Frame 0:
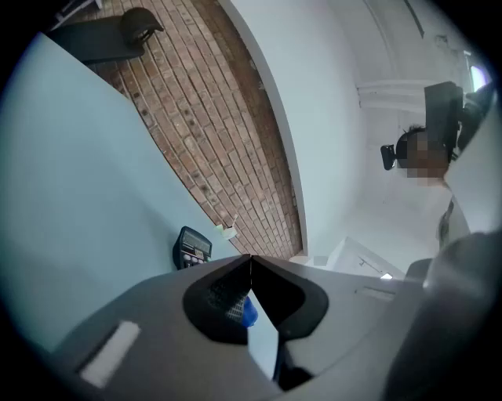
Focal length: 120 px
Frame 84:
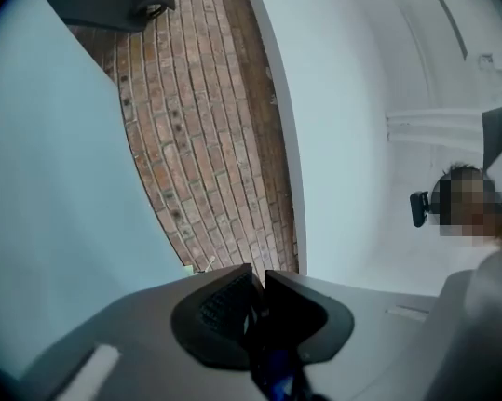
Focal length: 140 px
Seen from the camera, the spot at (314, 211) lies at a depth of twenty-nine inches.
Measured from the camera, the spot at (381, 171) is forty-three inches away.
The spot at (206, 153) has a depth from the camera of twenty-three inches.
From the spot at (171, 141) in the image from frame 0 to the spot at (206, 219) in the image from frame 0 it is nineteen inches.
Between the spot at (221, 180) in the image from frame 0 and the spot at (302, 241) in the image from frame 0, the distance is fifty-one inches.
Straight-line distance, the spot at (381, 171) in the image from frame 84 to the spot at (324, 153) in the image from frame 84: forty inches.
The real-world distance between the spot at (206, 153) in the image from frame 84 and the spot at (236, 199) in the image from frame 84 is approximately ten inches.
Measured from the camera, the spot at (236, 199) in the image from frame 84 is twenty-seven inches away.
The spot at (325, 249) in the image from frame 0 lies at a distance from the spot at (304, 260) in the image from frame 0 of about sixteen inches.
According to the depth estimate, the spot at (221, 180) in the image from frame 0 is twenty-eight inches from the camera.
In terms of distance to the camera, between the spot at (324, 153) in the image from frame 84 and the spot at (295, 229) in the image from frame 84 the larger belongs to the spot at (295, 229) in the image from frame 84.
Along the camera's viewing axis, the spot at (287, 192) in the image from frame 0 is forty inches out.
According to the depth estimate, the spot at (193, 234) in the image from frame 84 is twenty-five inches from the camera.
